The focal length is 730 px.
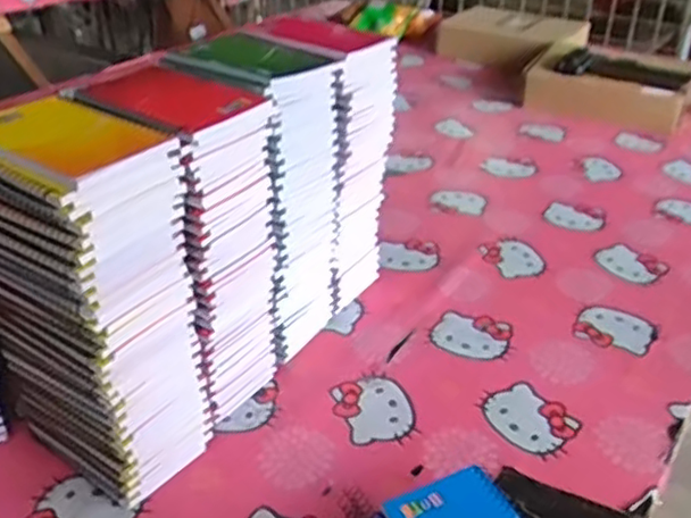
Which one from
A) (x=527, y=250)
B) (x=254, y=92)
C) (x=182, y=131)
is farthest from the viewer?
(x=527, y=250)

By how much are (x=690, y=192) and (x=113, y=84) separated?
90.1 centimetres

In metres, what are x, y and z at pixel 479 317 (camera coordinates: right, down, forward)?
(0.146, 0.064, 0.795)

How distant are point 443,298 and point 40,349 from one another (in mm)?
444

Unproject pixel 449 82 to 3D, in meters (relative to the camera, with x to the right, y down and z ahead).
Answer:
(0.213, -0.362, 1.488)

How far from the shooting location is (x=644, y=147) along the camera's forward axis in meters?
1.297

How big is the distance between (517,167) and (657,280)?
0.317m

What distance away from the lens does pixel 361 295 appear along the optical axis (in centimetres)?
81.8

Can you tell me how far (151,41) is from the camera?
8.408 ft

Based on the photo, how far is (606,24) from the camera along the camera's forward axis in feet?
5.938

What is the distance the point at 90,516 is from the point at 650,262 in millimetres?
709

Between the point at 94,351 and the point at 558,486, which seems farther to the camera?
the point at 558,486

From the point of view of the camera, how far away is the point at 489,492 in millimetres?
522

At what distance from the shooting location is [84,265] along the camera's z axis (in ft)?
1.501

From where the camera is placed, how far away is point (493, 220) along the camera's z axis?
1032 mm

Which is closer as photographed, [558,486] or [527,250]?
[558,486]

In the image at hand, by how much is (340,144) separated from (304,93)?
7.1cm

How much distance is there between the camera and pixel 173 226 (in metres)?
0.519

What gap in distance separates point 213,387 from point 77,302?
0.187 m

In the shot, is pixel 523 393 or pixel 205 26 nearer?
pixel 523 393

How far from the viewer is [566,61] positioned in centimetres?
131.2

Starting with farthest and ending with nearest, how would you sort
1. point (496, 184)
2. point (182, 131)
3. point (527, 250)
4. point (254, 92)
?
point (496, 184), point (527, 250), point (254, 92), point (182, 131)

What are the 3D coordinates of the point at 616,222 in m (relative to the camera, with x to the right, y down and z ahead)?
(0.379, -0.052, 1.016)
